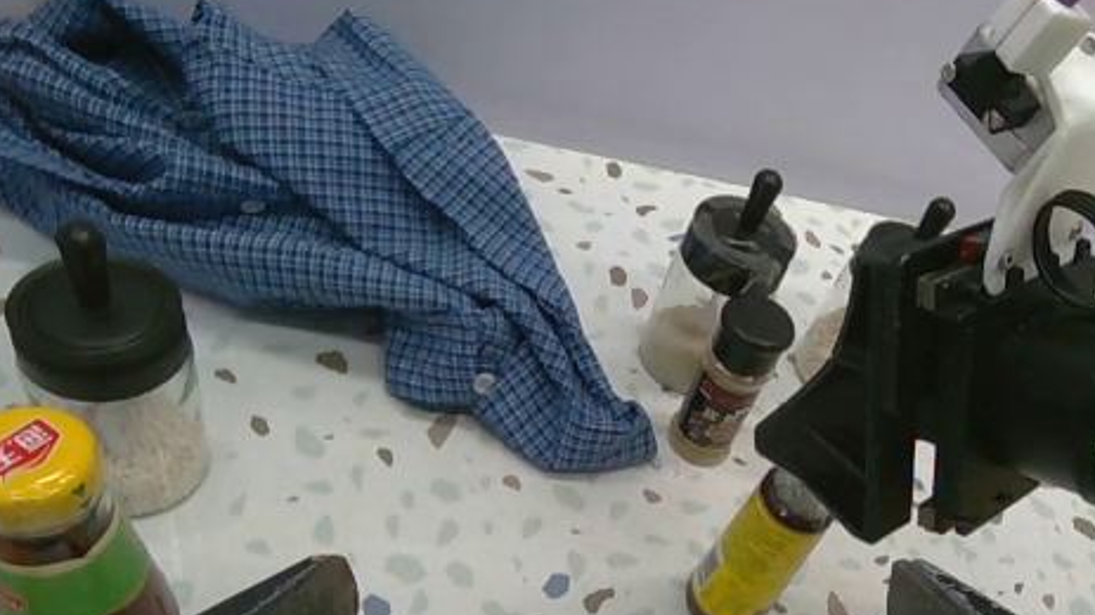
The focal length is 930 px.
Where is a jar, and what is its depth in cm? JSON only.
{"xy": [100, 337], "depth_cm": 35.1}
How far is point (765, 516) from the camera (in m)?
0.410
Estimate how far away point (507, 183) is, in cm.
53.5
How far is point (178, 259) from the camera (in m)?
0.472
